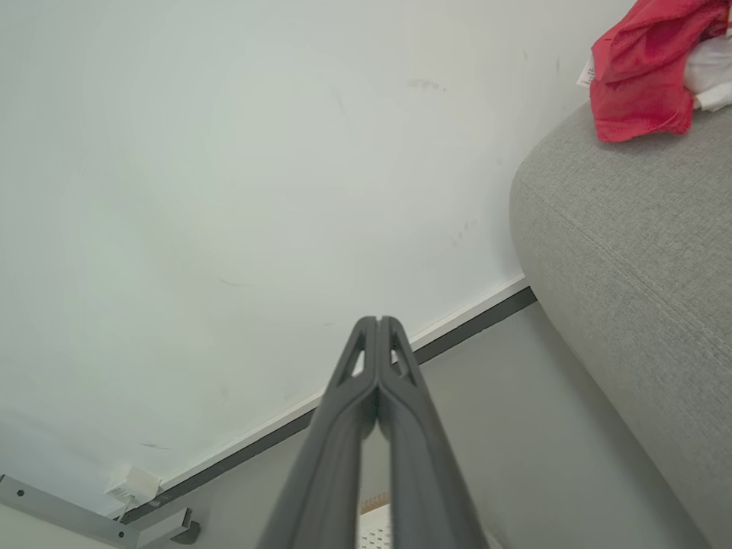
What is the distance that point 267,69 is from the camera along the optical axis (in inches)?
19.12

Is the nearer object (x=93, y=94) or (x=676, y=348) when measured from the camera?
(x=676, y=348)

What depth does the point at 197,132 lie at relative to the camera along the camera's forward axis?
518mm

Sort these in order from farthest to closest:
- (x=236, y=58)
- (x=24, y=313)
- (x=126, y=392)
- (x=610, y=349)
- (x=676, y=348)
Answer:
(x=126, y=392) → (x=24, y=313) → (x=236, y=58) → (x=610, y=349) → (x=676, y=348)

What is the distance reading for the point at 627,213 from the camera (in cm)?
26.0

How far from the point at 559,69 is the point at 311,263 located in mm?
456

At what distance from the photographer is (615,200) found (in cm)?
27.2

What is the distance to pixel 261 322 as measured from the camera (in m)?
0.684

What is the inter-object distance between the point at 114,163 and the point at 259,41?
0.862 ft

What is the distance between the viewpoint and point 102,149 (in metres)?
0.521

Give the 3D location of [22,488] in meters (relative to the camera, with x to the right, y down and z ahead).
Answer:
(-0.667, 0.412, 0.670)

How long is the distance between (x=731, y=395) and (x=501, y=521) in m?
0.398

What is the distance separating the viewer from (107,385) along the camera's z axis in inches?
29.09

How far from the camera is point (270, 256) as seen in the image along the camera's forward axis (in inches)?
24.31

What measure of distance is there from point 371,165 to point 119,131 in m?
0.340

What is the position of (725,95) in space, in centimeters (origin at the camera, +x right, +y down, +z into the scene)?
(23.6, -11.9, 23.0)
